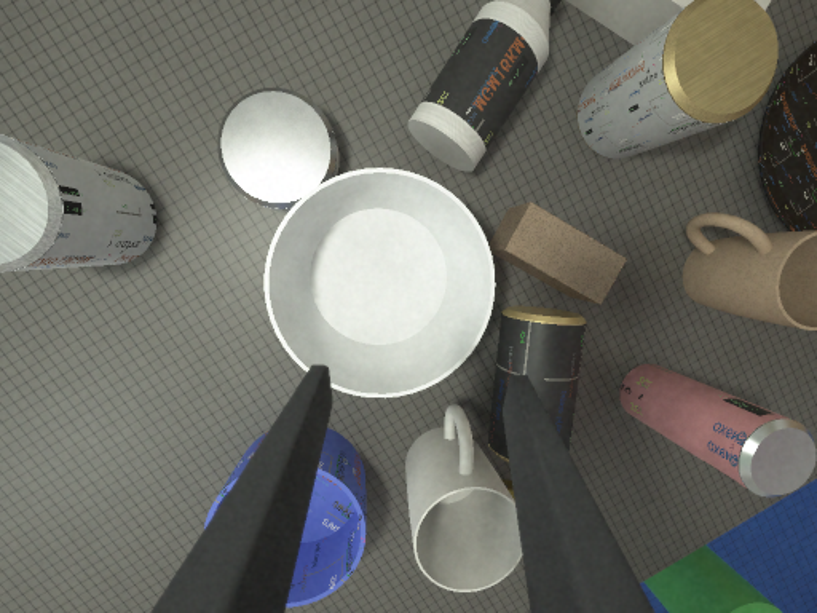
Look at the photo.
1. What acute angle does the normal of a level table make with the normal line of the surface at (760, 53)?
roughly 0 degrees
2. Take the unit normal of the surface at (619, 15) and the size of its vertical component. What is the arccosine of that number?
roughly 90 degrees
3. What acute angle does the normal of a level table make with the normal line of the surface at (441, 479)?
roughly 89 degrees
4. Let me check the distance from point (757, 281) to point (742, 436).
roughly 116mm
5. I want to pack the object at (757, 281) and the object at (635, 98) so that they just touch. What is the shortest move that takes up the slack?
roughly 61mm
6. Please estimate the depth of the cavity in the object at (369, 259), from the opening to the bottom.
roughly 83mm
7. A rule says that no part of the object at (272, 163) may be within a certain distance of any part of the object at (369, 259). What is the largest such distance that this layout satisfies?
roughly 9mm
